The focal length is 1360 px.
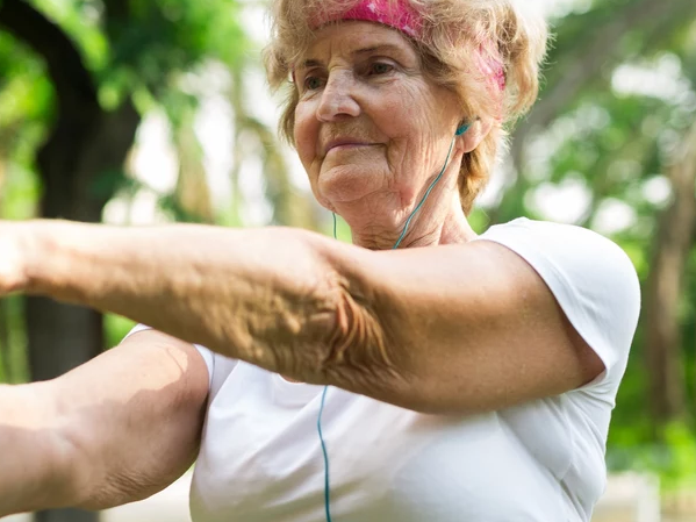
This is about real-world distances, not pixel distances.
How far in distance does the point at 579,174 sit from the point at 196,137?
9.75 meters

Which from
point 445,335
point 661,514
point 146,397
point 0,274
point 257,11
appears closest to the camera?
point 0,274

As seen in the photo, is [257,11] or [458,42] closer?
[458,42]

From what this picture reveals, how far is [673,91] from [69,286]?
29.5 feet

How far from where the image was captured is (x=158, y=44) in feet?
28.7

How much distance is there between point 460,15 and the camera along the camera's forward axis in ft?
6.01

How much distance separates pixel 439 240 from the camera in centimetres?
194

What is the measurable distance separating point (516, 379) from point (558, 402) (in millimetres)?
157

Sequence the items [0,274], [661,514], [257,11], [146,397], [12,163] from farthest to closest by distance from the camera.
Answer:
[661,514] > [12,163] > [257,11] > [146,397] > [0,274]

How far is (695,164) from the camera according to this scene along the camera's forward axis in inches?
330

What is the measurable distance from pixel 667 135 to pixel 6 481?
29.3ft

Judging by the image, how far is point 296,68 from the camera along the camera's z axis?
1.95 metres

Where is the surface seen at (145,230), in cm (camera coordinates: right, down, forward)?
(-18, -3, 122)

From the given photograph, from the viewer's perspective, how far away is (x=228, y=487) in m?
1.74

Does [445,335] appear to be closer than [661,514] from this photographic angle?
Yes

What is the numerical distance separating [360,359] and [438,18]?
59cm

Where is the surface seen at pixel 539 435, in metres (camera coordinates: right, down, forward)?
(0.23, 0.21, 1.68)

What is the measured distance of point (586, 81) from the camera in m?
8.73

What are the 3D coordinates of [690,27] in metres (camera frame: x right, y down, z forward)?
(2.55, -1.74, 10.37)

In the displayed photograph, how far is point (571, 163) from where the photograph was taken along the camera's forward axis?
1850 cm

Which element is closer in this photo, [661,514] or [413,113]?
[413,113]

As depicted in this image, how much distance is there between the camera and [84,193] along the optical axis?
9396 millimetres

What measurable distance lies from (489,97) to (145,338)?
0.58m
